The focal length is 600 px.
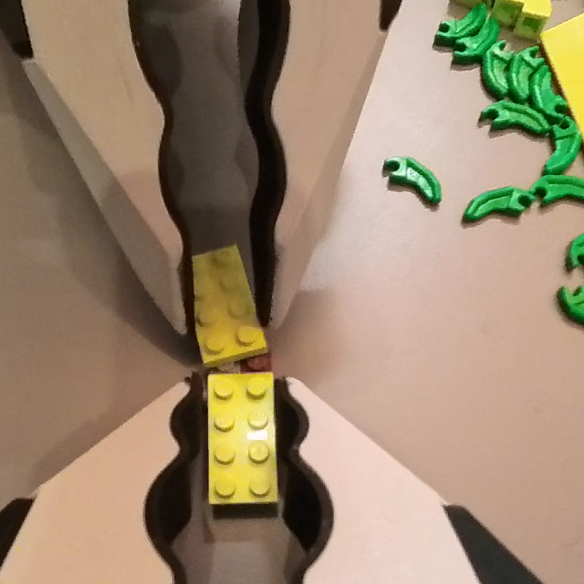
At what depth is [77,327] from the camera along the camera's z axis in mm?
162

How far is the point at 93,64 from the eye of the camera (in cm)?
12.1

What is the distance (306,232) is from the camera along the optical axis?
144 millimetres

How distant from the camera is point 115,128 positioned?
0.12 metres

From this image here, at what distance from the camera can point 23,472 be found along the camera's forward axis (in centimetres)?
14.2

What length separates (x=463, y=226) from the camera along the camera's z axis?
0.18m

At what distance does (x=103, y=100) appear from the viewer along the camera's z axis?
0.403 feet

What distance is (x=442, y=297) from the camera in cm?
17.0
